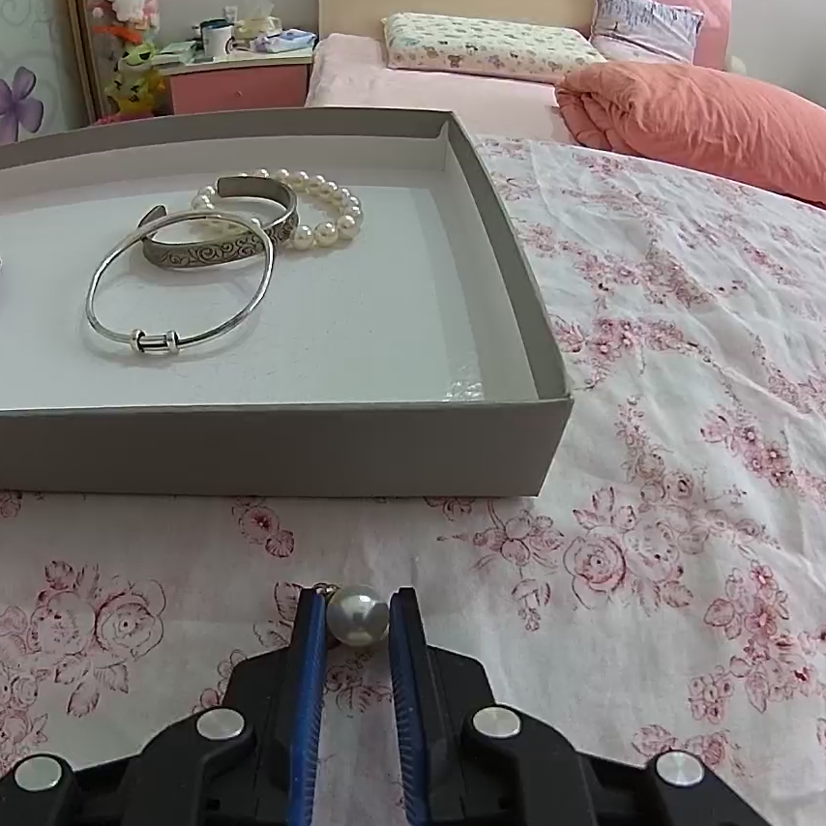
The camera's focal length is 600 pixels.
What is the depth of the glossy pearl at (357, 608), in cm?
12.8
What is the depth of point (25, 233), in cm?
24.0
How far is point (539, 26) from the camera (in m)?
1.506
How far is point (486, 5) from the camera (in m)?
1.521
